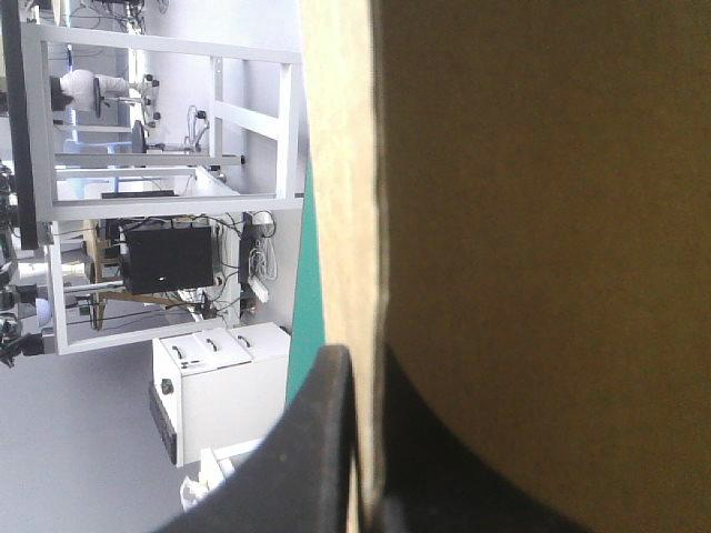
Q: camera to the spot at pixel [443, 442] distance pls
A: Around 8 centimetres.
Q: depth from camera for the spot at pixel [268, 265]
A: Roughly 296 centimetres from the viewpoint.
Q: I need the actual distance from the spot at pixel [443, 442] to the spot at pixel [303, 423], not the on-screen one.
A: The distance is about 2 centimetres.
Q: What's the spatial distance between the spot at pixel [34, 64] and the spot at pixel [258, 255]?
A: Straight line: 171 centimetres.
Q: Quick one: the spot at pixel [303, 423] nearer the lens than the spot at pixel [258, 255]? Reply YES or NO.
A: YES
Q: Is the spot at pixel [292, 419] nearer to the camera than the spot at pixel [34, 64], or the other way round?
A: The spot at pixel [292, 419], it seems.
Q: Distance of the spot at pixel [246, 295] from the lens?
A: The camera is 311 centimetres from the spot at pixel [246, 295].
